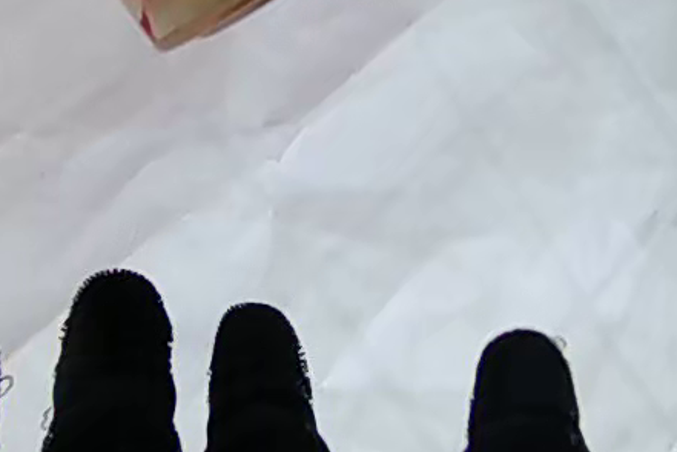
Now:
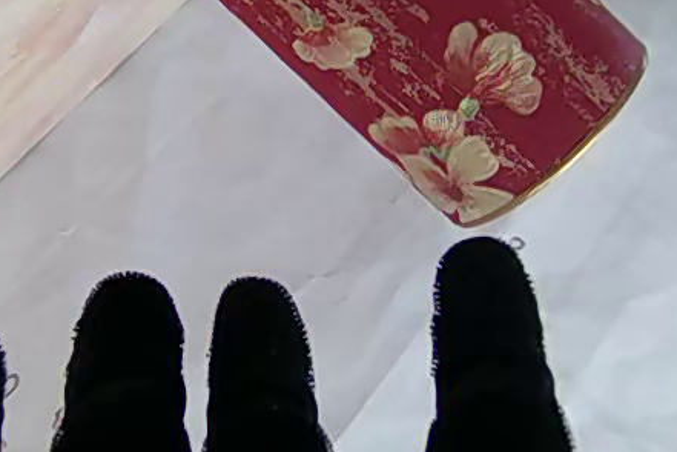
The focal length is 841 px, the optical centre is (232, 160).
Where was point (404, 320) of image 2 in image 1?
[144, 212]
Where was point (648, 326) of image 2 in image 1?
[466, 274]
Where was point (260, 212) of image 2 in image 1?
out of view
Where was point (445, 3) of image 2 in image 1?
out of view
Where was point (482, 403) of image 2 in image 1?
on the gripper
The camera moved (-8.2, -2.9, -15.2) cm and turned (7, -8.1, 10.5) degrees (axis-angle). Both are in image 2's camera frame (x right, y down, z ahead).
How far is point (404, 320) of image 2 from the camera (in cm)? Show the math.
In image 1: (144, 212)
Lens distortion: small
With the camera's turn undone = (144, 212) rotated by (-7, 8.1, -10.5) degrees = (283, 320)
Shift in x = 283 - 404 = -121 px
Pixels from centre = 283 - 232 = 51 px
Depth = (focal length * move right - pixels from centre * move ahead) / shift = (841 * (-8.2) - 51 * (-15.2)) / (-121) = (-6896.2 - (-775.2)) / (-121) = -6121 / (-121) = 50.6 cm
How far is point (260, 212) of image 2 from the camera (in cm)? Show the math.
In image 1: out of view, so can't triangulate
Estimated depth ~ 51.6 cm
